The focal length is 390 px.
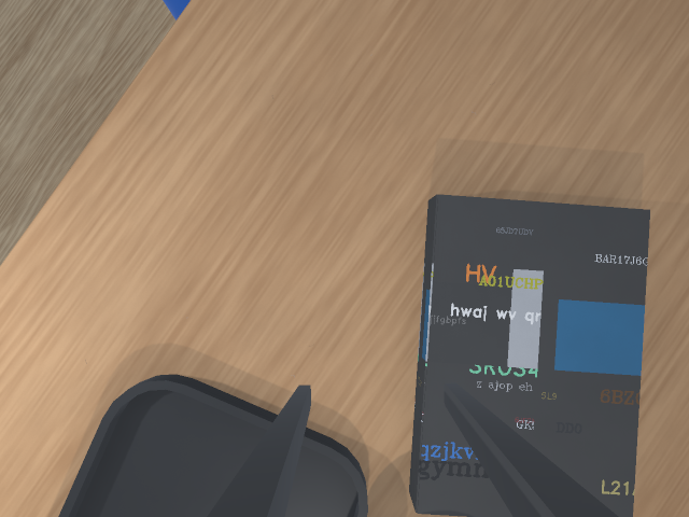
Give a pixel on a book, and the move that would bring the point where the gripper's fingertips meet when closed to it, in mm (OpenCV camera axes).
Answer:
(530,344), offset (110, 5, 109)

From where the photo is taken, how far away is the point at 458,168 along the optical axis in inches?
11.14

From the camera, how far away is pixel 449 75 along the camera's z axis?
0.284 m

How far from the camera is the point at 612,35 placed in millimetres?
286

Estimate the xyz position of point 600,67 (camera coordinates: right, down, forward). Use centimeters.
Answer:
(18.7, -14.0, 28.6)

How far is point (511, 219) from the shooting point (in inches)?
10.15

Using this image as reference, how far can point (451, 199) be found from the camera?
0.844 ft

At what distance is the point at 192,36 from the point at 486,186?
0.782 feet

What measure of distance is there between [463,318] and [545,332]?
0.055 meters

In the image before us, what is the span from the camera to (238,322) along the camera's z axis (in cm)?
27.8

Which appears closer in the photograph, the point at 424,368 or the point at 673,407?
the point at 424,368

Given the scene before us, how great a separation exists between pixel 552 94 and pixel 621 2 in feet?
0.281

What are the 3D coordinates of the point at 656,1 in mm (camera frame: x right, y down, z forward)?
(230, -189, 287)

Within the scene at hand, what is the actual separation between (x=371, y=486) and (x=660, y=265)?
0.263 meters

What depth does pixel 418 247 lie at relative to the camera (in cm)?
28.2

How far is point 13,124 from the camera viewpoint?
1034 mm

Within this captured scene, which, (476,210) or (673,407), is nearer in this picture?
(476,210)

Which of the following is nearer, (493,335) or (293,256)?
(493,335)
